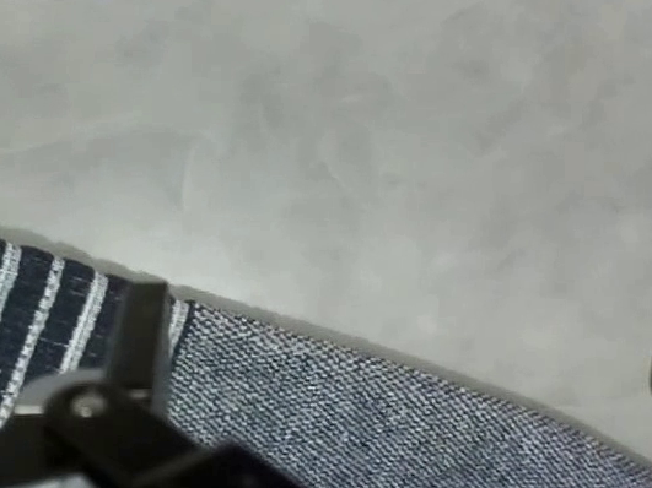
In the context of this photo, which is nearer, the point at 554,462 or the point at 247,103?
the point at 247,103

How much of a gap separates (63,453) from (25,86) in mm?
282

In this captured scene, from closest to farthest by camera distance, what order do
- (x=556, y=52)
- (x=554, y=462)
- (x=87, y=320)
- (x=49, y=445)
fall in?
(x=49, y=445)
(x=87, y=320)
(x=556, y=52)
(x=554, y=462)

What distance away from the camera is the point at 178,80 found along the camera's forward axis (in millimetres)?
376

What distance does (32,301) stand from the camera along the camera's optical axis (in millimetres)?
373

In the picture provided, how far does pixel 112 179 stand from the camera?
381mm

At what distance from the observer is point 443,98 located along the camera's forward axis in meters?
0.419

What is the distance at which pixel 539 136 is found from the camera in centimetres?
44.3

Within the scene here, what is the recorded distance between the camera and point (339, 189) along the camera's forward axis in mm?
416

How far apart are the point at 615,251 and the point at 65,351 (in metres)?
0.282

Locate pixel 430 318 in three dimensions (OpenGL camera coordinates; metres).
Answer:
(0.051, -0.037, -0.455)

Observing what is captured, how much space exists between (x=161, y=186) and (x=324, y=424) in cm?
14.2

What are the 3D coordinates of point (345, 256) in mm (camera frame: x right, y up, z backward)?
(9, -6, -428)

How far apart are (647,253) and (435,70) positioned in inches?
6.42

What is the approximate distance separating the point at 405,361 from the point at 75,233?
17.8 cm

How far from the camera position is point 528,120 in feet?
1.436

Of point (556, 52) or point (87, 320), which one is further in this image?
point (556, 52)

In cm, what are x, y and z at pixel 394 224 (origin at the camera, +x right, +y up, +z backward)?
(3.2, 0.9, -43.2)

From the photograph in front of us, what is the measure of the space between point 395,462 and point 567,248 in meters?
0.139

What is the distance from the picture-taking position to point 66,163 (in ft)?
1.223

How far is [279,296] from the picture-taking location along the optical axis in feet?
1.388

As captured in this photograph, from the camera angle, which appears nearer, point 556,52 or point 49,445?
point 49,445

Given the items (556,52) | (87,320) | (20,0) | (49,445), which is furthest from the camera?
(556,52)
